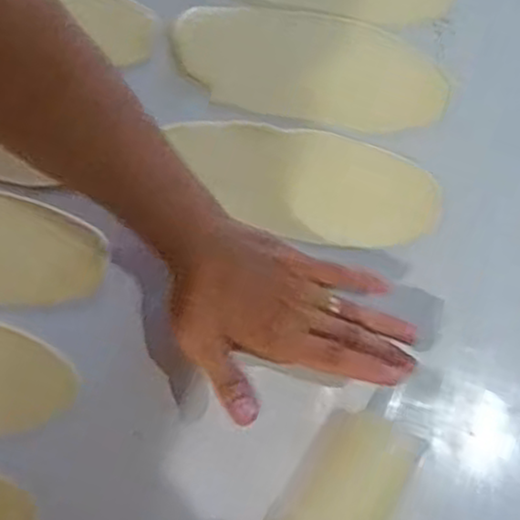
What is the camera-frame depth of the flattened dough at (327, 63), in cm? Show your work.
Edge pixels: (172, 38), (448, 98)
Real size across the line of sight ≈ 22.3 cm
Size in the image = sqrt((448 - 172)^2 + (98 - 38)^2) = 282 px
Focal length ≈ 740 px
Distance = focal length * real size / size in the image = 740 * 22.3 / 282 = 58.5 cm
